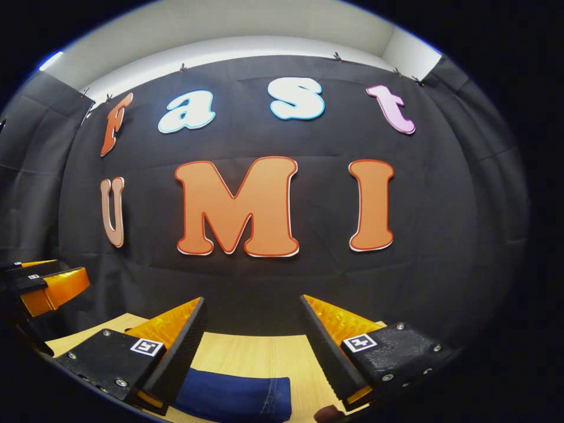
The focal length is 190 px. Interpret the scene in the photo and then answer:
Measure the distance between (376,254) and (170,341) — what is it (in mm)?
595

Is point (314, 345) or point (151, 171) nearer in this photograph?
point (314, 345)

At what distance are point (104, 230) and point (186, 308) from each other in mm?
729

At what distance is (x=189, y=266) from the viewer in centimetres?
48.4

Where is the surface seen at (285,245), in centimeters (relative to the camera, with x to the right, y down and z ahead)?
(1.2, 10.4, 49.5)

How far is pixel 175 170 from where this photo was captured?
1.604ft

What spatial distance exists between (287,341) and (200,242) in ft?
1.669

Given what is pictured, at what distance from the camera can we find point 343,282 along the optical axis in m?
0.524

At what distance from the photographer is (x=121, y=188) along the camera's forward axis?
0.450 m

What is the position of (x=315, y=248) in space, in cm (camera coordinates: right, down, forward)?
(9.5, 11.5, 50.9)

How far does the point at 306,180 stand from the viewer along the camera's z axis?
0.513 metres

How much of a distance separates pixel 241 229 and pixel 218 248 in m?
0.088

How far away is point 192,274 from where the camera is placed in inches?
19.13

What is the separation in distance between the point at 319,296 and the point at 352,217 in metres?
0.288

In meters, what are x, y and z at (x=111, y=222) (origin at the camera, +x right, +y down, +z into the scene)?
(-0.620, 0.042, 0.474)

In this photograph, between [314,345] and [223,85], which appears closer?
[314,345]

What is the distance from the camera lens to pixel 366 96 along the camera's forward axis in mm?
550

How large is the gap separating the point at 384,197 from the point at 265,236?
0.396 metres

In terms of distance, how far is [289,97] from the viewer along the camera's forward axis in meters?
0.533

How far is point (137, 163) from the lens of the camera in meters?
0.489
